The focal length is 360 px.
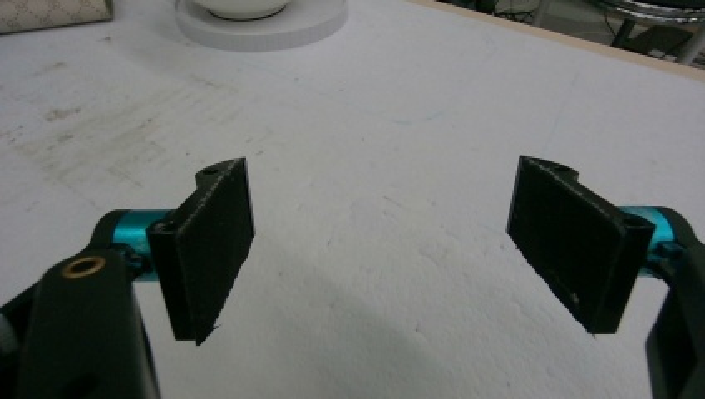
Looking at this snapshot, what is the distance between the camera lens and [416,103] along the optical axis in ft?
0.85

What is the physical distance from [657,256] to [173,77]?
30.6 cm

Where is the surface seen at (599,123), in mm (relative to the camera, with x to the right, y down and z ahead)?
(172, -52, 250)

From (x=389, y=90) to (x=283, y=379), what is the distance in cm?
20.9

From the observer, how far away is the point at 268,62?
29.7 centimetres

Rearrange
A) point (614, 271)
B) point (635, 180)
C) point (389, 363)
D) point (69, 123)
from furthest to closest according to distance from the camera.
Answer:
point (69, 123) > point (635, 180) > point (389, 363) > point (614, 271)

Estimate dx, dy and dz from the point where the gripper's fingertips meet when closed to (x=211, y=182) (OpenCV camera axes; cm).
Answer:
(-4.5, -1.1, -2.0)

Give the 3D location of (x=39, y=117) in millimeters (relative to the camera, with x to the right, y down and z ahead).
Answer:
(-212, -55, 243)

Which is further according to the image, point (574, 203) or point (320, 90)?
point (320, 90)

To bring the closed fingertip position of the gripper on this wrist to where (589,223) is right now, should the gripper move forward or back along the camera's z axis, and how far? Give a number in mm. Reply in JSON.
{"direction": "back", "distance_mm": 31}

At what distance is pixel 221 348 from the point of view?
14.4 cm

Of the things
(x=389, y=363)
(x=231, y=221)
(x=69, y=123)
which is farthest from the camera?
(x=69, y=123)

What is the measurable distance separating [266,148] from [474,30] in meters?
0.25

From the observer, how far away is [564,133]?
9.49 inches

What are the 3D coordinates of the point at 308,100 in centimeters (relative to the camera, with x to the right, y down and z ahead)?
(-3.1, -7.1, 26.0)

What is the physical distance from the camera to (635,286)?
16.5cm

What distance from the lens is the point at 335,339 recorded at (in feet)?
0.48

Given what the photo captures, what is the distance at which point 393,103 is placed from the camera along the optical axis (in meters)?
0.26

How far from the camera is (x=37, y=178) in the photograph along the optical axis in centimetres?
20.4

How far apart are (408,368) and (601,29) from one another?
90.06 inches

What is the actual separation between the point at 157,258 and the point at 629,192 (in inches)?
9.47

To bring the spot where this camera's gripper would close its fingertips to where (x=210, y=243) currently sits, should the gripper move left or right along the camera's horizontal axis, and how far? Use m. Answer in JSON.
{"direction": "left", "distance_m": 0.042}

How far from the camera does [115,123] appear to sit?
23.8 centimetres

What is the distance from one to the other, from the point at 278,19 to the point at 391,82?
0.416 ft

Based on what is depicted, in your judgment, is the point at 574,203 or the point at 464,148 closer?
the point at 574,203

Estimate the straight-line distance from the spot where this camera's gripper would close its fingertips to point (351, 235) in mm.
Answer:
71

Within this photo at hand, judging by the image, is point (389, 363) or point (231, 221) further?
point (389, 363)
